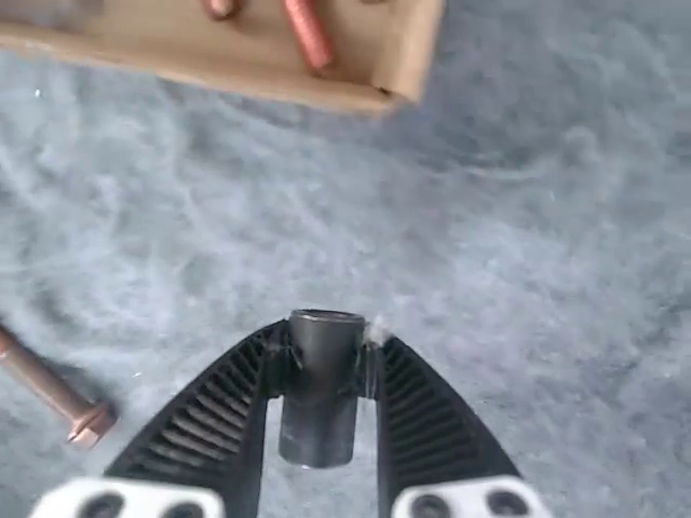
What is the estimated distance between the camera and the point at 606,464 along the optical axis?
18.0cm

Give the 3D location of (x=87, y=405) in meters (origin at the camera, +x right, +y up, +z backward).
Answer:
(-0.102, -0.055, -0.185)

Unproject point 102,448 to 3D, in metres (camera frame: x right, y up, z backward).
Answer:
(-0.099, -0.074, -0.190)

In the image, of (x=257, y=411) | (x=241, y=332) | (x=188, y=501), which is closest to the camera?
(x=188, y=501)

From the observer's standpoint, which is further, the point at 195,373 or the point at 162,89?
the point at 195,373

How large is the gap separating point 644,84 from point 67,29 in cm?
17.8

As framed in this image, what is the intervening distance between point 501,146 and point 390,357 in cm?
8.2

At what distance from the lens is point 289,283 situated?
0.559ft

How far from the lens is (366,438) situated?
18.4cm

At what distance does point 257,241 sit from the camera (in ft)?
0.548

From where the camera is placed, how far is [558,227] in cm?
16.0

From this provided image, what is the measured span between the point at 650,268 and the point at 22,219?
0.214m

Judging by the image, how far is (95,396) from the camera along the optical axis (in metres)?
0.185

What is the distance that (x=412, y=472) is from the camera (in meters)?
0.083

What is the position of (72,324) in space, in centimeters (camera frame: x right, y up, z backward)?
(-10.3, -2.4, -17.8)

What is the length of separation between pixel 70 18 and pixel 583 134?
0.532 feet

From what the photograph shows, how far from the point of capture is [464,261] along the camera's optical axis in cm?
16.5

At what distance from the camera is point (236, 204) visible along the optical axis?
6.46 inches

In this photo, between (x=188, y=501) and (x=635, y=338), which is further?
(x=635, y=338)

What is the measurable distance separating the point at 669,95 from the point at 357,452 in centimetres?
16.0

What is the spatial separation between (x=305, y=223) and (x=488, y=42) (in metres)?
0.080

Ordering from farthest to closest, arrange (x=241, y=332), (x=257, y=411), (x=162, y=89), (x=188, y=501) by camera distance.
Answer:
(x=241, y=332)
(x=162, y=89)
(x=257, y=411)
(x=188, y=501)

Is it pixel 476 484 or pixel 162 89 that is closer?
pixel 476 484
